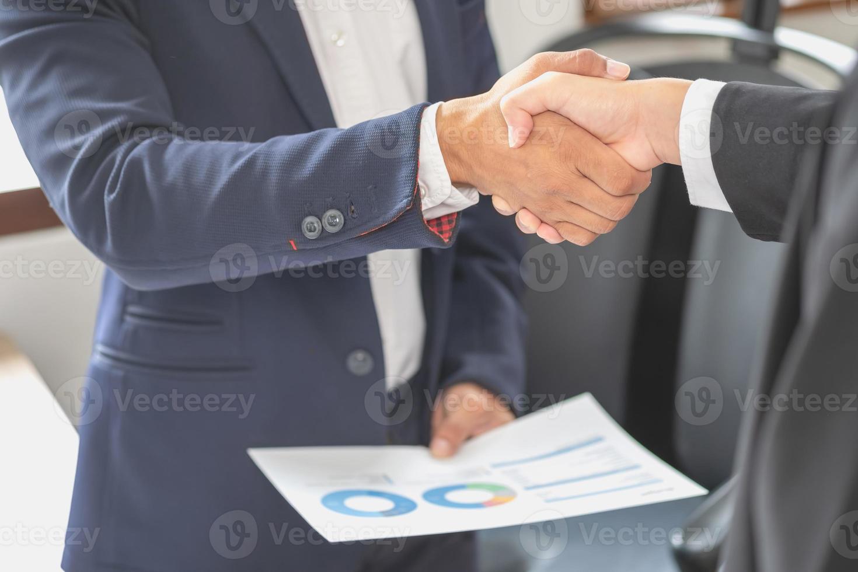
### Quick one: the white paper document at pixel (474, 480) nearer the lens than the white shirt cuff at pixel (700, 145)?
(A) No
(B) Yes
(A)

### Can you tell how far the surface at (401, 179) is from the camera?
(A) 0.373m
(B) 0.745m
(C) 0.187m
(B)

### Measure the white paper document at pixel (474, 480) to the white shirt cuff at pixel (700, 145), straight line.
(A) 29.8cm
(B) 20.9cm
(A)

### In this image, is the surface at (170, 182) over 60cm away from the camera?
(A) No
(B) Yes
(B)

